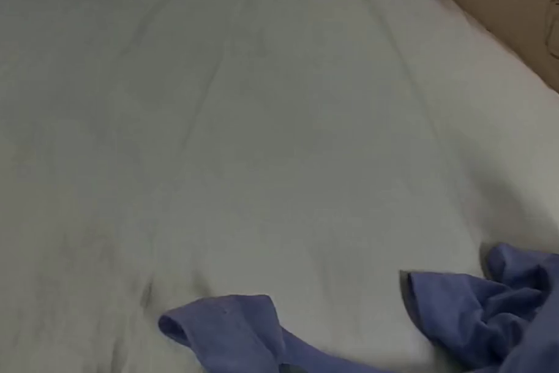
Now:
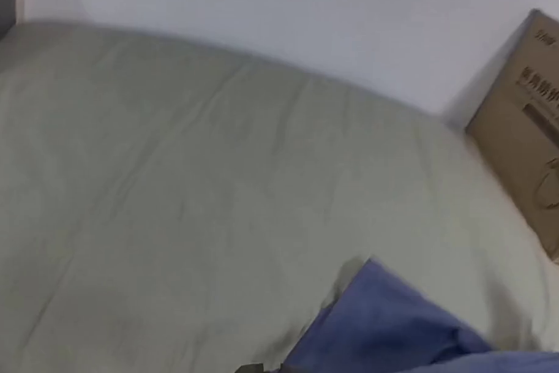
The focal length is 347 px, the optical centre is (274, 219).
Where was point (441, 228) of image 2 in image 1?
[423, 101]
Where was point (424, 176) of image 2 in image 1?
[384, 37]
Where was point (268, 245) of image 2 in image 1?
[78, 206]
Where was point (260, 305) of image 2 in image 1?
[50, 328]
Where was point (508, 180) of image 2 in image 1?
[507, 35]
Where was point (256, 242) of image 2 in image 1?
[59, 207]
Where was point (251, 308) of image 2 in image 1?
[35, 337]
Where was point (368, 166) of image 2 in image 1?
[288, 38]
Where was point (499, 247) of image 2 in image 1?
[522, 118]
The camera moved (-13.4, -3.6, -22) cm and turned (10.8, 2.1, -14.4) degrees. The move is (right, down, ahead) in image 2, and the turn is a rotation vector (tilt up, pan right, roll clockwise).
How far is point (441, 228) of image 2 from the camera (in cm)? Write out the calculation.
In image 1: (423, 101)
Lens distortion: too large to triangulate
Depth ≈ 58.0 cm
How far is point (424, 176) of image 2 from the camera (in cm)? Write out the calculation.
In image 1: (384, 37)
Lens distortion: too large to triangulate
Depth ≈ 70.5 cm
